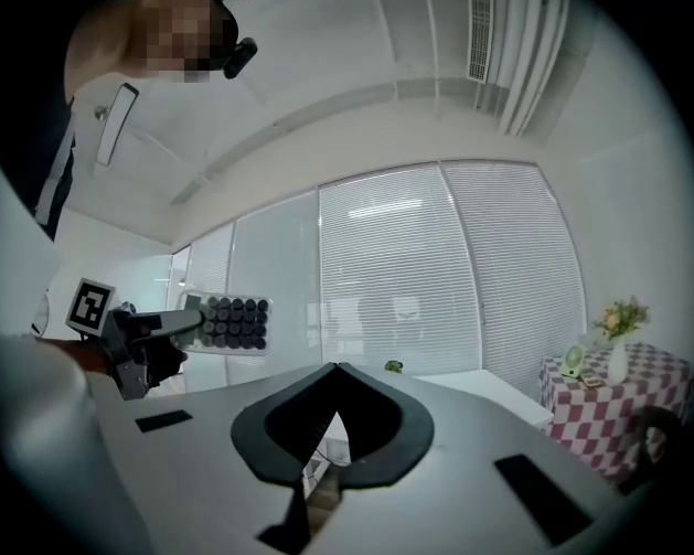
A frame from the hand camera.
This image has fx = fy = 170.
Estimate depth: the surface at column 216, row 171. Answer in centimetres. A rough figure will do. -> The distance between the camera and the surface at column 216, row 171 comes out to 188cm.
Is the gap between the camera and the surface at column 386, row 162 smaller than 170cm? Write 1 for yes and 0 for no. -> 1
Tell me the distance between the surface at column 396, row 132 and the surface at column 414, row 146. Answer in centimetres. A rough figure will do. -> In the real scene, the surface at column 396, row 132 and the surface at column 414, row 146 are separated by 24cm, point to point.
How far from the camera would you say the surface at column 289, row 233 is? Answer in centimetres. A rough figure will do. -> The camera is separated from the surface at column 289, row 233 by 132cm.
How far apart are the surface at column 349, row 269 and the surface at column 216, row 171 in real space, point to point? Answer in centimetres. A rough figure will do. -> The distance separating the surface at column 349, row 269 and the surface at column 216, row 171 is roughly 263cm.
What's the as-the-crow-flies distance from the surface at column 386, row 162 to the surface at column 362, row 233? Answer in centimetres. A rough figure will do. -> The surface at column 362, row 233 lies at a distance from the surface at column 386, row 162 of about 65cm.
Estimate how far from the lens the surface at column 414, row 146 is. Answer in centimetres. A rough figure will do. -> The distance between the lens and the surface at column 414, row 146 is 113cm.
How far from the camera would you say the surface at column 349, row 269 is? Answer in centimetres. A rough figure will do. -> Measured from the camera, the surface at column 349, row 269 is 113cm away.
